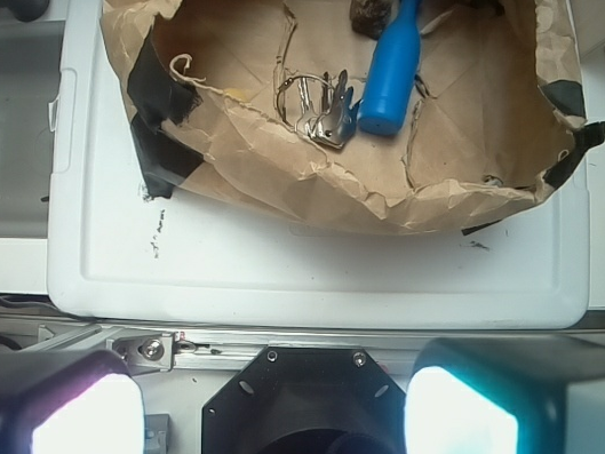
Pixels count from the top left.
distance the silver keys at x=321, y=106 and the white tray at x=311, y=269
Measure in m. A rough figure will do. 0.12
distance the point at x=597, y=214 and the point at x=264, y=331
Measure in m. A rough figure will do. 0.28
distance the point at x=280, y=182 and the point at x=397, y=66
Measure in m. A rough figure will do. 0.15
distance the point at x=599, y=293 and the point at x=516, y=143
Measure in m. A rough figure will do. 0.14
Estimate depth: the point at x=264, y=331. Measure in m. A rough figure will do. 0.27
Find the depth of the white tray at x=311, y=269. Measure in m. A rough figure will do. 0.28
